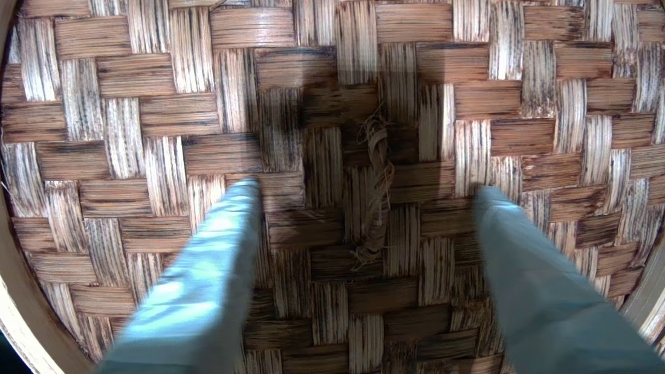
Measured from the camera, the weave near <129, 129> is 0.131 meters away.
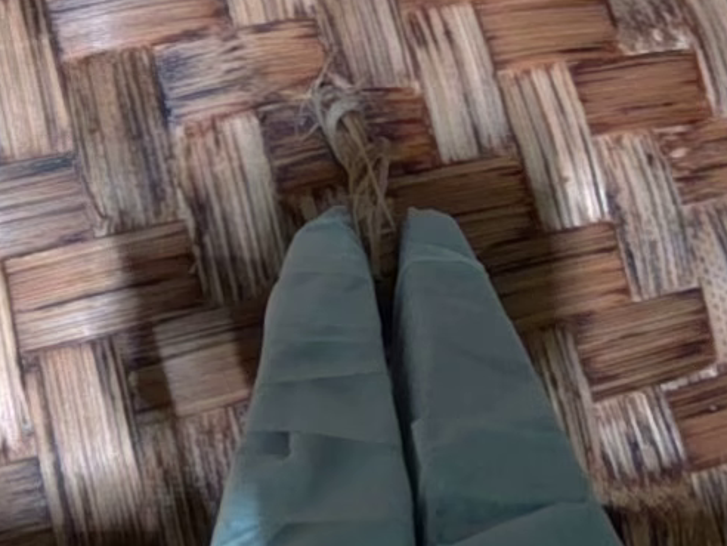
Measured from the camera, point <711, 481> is 0.164 meters away.
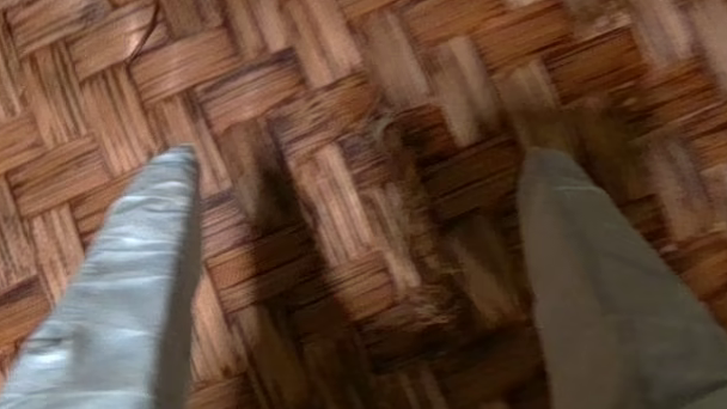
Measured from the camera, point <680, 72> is 0.190 meters away.
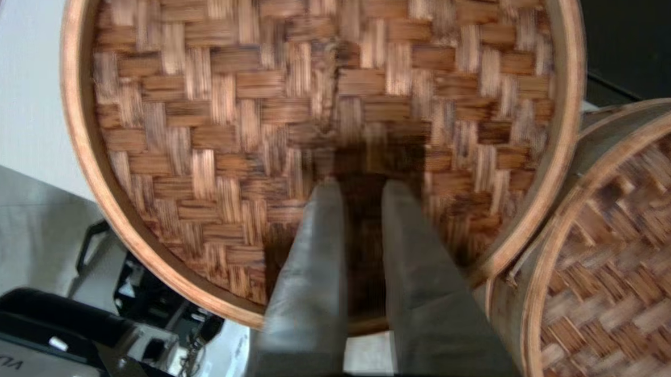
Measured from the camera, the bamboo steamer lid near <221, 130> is 0.193 meters away.
